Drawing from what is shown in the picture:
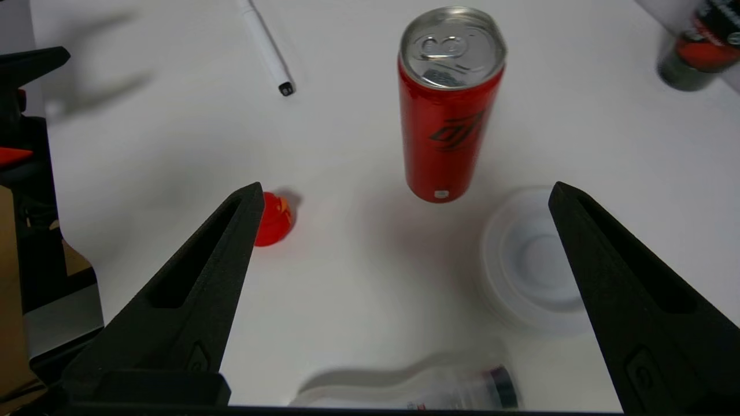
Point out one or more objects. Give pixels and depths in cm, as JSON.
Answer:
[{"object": "can", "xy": [450, 104], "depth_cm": 19.2}]

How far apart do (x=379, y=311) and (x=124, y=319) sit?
0.760 ft

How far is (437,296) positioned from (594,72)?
270mm

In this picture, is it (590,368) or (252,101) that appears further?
(252,101)

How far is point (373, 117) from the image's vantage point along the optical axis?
1.177ft

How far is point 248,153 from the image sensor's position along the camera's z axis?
352 mm

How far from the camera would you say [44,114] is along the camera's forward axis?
387 mm

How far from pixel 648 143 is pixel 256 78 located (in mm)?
377

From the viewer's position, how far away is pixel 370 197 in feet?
1.071

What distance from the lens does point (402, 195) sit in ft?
1.068

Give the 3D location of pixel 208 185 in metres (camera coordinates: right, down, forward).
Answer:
(-0.150, -0.023, 0.342)

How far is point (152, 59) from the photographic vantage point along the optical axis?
0.408 meters

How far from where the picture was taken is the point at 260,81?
0.385m

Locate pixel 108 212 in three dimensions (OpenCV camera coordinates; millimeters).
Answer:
(-240, 2, 338)

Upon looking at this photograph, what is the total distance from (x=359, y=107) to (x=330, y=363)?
0.757 ft

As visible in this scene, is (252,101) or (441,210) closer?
(441,210)

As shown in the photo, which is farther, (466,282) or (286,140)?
(286,140)

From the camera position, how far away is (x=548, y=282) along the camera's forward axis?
0.268 meters
